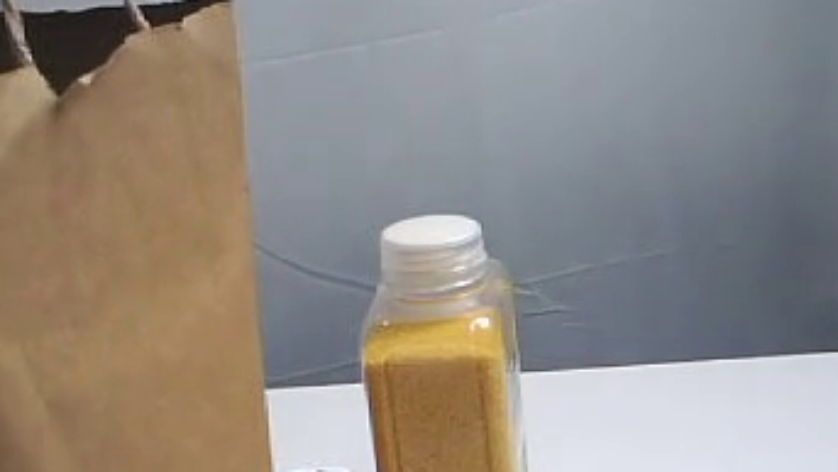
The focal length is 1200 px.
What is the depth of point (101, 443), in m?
0.30
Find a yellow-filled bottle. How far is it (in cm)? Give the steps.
Pixel: (440, 350)
Edge pixels: (373, 426), (519, 413)
Apparent size = √((519 − 373)² + (426 − 413)²) = 147 px
Actual size ≈ 5.8 cm
Distance = focal length × actual size ÷ apparent size = 1200 × 5.8 ÷ 147 = 47.3 cm
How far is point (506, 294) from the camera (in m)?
0.51
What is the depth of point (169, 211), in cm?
33.9
